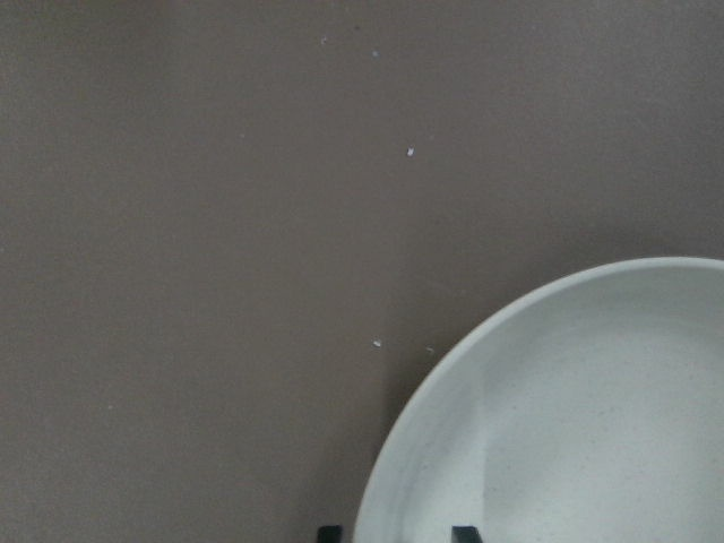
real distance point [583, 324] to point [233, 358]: 115 mm.
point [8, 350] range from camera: 168 mm.
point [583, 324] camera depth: 173 mm.
